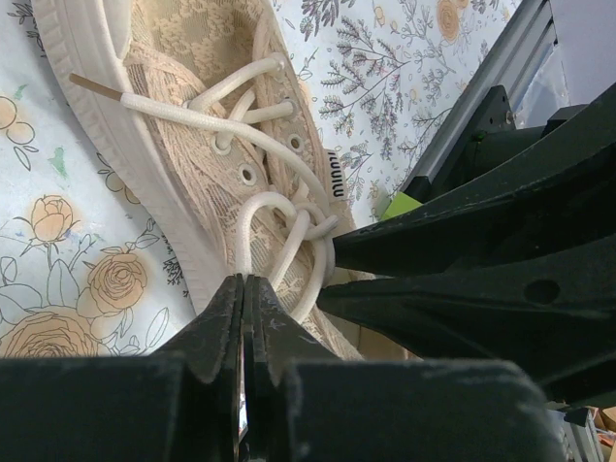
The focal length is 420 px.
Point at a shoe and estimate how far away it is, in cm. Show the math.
Location: (209, 53)
Opposite edges: (140, 201), (313, 125)
Size in pixels = sqrt((313 - 140)^2 + (201 - 125)^2) = 189 px
Real size: about 8.1 cm
Distance = focal length * real size / size in pixels = 420 * 8.1 / 189 = 18.0 cm
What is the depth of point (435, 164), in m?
0.355
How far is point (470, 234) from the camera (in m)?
0.152
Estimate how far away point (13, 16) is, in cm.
16.0
